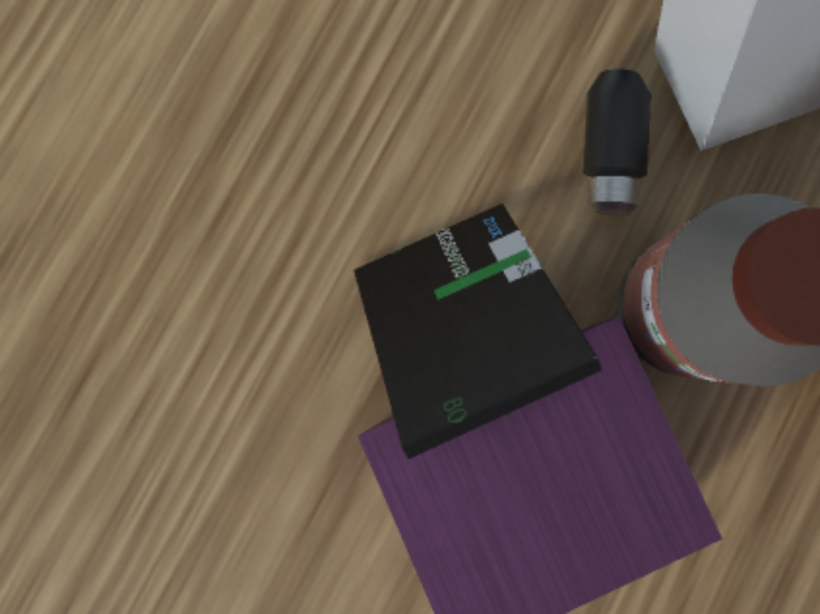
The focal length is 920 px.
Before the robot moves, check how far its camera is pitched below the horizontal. 84°
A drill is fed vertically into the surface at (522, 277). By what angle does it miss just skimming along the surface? 39°
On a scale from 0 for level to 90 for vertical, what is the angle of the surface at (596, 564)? 0°
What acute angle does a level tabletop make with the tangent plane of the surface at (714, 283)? 65°
